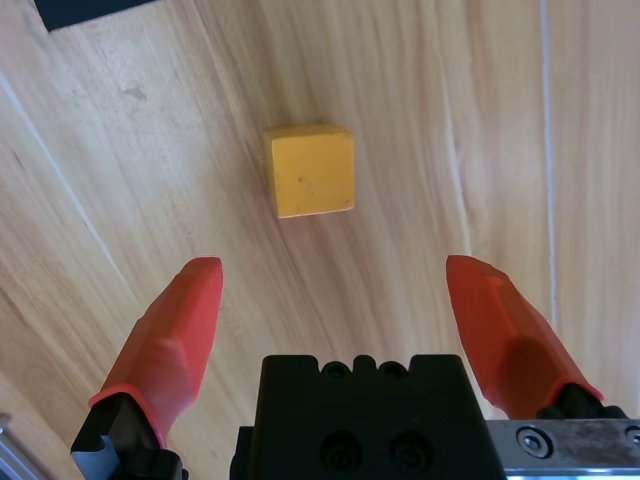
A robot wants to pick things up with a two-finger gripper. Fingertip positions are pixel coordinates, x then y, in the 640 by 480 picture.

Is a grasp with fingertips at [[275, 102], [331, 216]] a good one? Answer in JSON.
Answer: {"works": true}

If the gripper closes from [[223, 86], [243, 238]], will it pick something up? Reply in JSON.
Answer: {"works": false, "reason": "slips"}

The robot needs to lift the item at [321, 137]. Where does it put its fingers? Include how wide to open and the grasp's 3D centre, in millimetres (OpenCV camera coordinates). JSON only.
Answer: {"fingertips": [[246, 169], [357, 160]], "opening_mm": 63, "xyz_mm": [-9, -46, 218]}

